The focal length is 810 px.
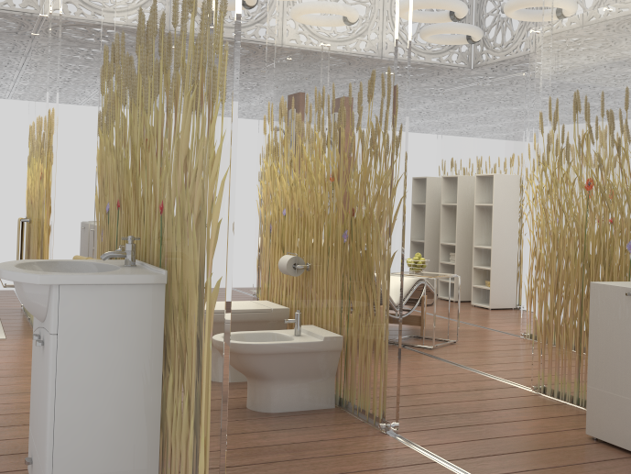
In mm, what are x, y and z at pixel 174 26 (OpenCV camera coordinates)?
(-409, -612, 2350)

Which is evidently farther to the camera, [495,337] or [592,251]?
[495,337]

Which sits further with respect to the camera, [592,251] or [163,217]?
[592,251]

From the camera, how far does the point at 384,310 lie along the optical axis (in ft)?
12.4

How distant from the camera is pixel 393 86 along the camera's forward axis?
3732 millimetres

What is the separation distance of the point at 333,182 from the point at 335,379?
103 centimetres

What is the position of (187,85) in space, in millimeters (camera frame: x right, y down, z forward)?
(-346, -409, 2196)

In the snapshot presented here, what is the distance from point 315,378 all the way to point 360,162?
1.13m

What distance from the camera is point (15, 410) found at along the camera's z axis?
13.3ft

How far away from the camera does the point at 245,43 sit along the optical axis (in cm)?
875

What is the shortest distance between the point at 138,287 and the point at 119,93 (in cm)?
112

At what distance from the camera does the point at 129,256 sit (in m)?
2.61

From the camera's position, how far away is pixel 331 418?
4.04 meters

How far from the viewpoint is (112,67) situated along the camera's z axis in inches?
132

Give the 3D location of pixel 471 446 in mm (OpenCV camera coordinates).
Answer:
(691, 925, 3623)

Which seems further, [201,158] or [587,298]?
[587,298]

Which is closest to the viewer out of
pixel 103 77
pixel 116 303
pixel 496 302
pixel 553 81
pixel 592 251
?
pixel 116 303

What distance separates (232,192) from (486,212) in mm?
7345

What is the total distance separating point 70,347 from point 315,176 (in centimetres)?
246

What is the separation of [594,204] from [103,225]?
2.51 meters

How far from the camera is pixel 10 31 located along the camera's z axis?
8634 millimetres

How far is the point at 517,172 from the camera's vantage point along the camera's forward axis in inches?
349

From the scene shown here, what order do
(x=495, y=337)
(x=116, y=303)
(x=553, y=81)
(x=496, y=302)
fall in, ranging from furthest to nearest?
(x=496, y=302) → (x=495, y=337) → (x=553, y=81) → (x=116, y=303)
